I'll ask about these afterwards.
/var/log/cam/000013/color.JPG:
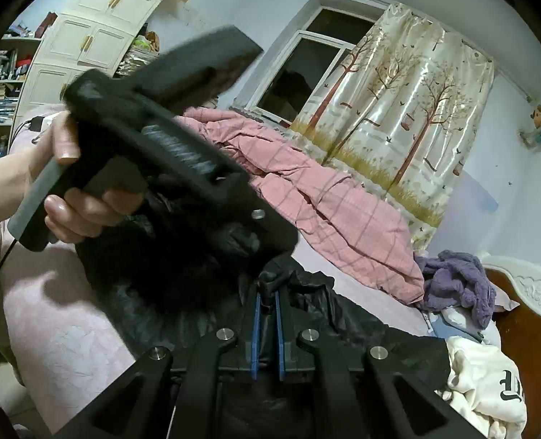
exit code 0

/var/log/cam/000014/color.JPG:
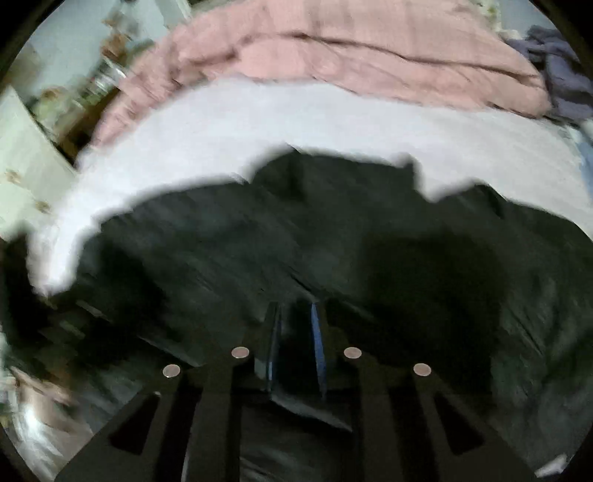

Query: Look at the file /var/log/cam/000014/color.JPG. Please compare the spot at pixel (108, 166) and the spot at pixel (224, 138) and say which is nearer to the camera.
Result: The spot at pixel (224, 138) is in front.
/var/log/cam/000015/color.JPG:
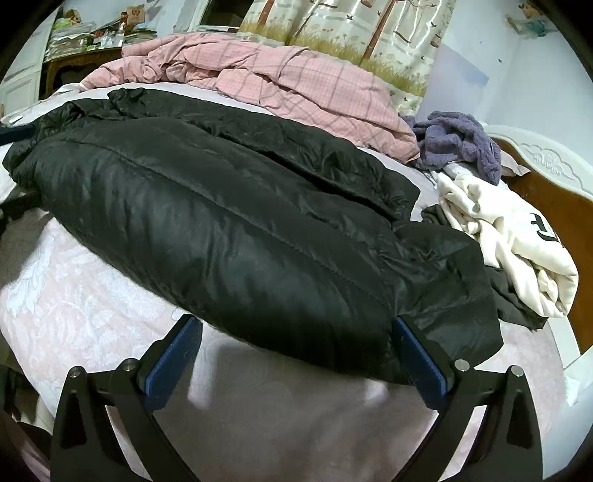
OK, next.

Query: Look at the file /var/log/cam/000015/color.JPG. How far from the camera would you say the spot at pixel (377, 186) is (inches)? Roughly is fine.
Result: It's 10 in away.
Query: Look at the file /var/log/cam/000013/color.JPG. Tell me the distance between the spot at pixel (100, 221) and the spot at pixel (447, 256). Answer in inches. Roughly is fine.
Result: ~43 in
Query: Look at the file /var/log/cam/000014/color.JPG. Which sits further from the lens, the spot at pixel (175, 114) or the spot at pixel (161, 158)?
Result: The farther one is the spot at pixel (175, 114).
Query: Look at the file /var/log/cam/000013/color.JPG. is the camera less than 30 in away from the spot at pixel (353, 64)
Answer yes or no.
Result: No.
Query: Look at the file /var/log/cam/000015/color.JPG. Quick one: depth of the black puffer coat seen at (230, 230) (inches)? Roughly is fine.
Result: The black puffer coat seen at (230, 230) sits about 4 in away.
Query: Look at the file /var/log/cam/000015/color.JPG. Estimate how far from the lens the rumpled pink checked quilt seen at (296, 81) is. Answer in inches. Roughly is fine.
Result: Somewhere near 22 in.
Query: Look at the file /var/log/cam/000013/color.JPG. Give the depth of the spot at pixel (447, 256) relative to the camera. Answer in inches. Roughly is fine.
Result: I'd say 29 in.
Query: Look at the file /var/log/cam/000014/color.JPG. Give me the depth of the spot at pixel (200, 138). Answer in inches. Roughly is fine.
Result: That's 14 in.
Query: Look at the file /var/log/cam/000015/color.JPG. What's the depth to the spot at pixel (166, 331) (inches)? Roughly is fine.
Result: Depth: 4 in.
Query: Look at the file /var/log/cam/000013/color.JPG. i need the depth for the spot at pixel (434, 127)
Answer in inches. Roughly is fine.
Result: 42 in from the camera.
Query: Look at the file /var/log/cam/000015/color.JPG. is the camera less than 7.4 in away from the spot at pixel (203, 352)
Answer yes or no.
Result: Yes.
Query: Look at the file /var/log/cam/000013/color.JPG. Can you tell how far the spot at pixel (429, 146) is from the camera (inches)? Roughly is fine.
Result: Roughly 43 in from the viewpoint.
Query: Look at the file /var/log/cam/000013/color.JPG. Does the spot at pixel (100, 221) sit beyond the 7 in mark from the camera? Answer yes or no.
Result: No.
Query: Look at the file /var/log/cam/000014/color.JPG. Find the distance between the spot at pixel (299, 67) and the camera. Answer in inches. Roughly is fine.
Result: 14 in.
